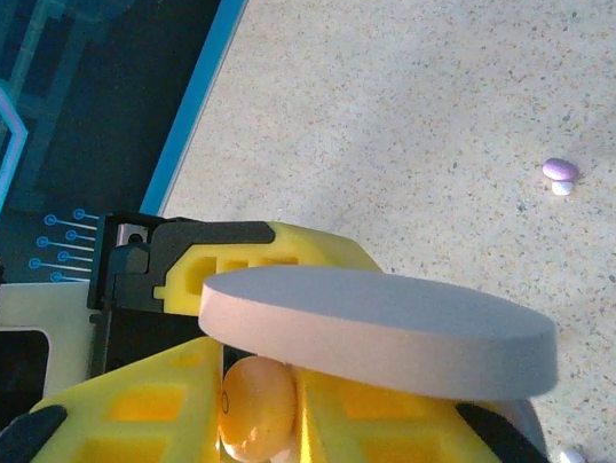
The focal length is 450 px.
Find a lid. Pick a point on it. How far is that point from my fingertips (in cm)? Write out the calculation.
Where the fingertips would meet: at (257, 359), depth ≈ 9.3 cm
Lid: at (416, 336), depth ≈ 5.6 cm
Forward = object depth − fingertip depth = 5.6 − 9.3 = -3.7 cm
Right of the fingertips ≈ 1.9 cm
Down from the fingertips ≈ -1.7 cm
Straight-line distance = √(forward² + right² + down²) = √((-3.7)² + 1.9² + (-1.7)²) = 4.5 cm
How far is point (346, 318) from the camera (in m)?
0.061
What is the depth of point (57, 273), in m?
0.717
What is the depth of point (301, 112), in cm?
53.0
